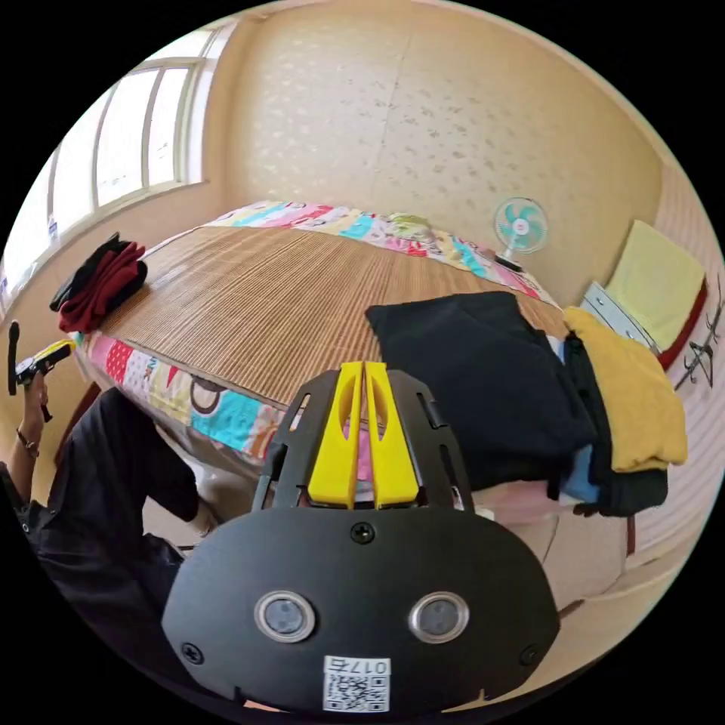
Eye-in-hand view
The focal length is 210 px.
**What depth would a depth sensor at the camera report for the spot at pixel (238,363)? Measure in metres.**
0.39 meters.

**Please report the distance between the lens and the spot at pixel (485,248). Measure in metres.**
1.65 meters.

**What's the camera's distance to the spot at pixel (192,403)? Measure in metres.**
0.33 meters.

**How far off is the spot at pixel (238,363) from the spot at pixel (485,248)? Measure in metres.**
2.23 meters.

